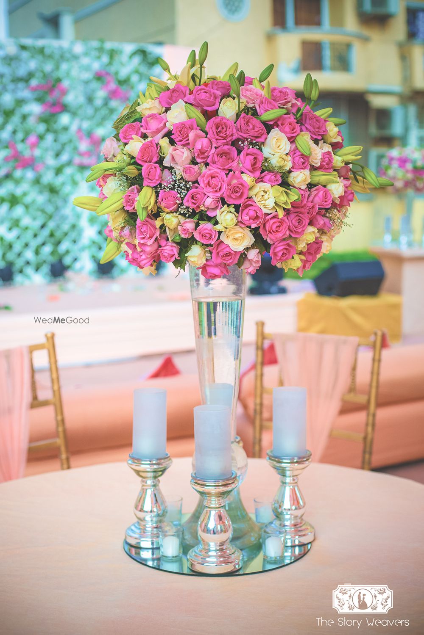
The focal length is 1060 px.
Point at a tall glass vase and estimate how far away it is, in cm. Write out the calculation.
Position in the image: (222, 379)
Edges: (216, 278), (238, 547)
Apparent size = sqrt((238 - 216)^2 + (547 - 278)^2) = 270 px
Actual size ≈ 59.0 cm
Distance = focal length * actual size / apparent size = 1060 * 59.0 / 270 = 231.6 cm
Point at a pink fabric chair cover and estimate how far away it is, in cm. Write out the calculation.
Position in the image: (317, 377)
Edges: (312, 332), (318, 459)
Apparent size = sqrt((318 - 312)^2 + (459 - 332)^2) = 127 px
Actual size ≈ 40.2 cm
Distance = focal length * actual size / apparent size = 1060 * 40.2 / 127 = 335.5 cm
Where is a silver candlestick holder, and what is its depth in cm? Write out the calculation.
Position in the image: (215, 529)
Edges: (215, 481), (215, 573)
Apparent size = 573 - 481 = 92 px
Actual size ≈ 18.6 cm
Distance = focal length * actual size / apparent size = 1060 * 18.6 / 92 = 214.3 cm
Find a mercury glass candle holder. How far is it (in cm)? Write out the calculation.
Position in the image: (148, 505)
Edges: (146, 557), (151, 459)
Apparent size = sqrt((151 - 146)^2 + (557 - 459)^2) = 98 px
Actual size ≈ 20.9 cm
Distance = focal length * actual size / apparent size = 1060 * 20.9 / 98 = 226.1 cm
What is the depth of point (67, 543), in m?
2.278
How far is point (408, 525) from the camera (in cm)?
233.4
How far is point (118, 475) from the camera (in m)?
2.709
